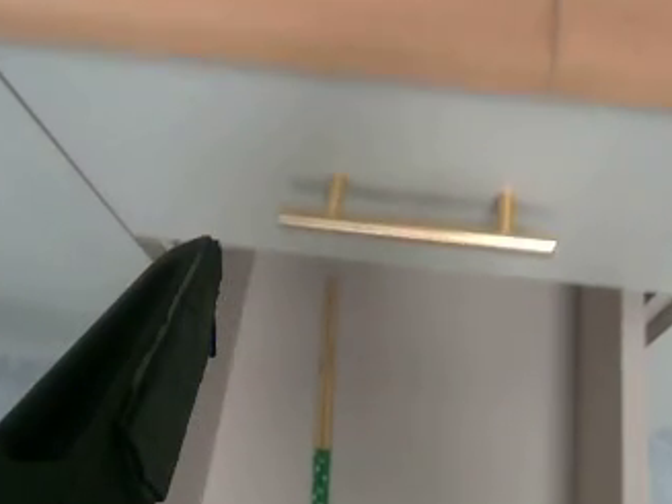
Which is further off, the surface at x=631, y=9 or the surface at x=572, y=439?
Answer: surface at x=572, y=439
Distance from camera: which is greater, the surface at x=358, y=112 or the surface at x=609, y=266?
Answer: surface at x=609, y=266
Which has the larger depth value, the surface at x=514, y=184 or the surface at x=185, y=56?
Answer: surface at x=514, y=184
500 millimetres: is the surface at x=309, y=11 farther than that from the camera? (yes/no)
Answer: no
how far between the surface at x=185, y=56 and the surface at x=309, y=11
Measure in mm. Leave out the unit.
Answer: 53
